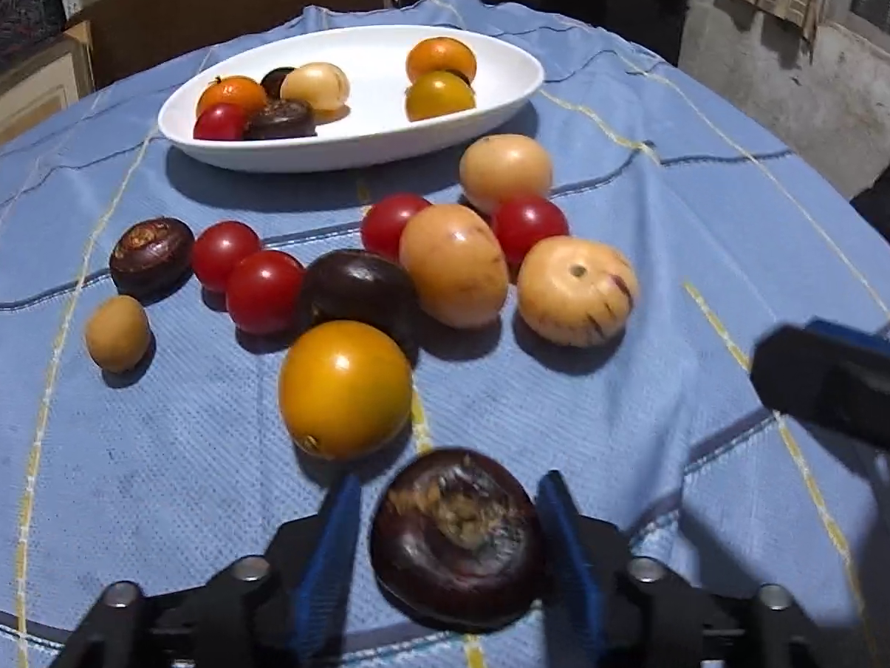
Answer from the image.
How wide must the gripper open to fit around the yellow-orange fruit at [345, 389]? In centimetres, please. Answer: 3.6
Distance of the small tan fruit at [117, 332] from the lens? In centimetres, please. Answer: 13.4
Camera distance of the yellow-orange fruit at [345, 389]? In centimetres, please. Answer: 11.2
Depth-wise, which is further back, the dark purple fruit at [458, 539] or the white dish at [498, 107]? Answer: white dish
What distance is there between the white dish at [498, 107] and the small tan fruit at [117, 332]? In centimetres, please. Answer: 19.8
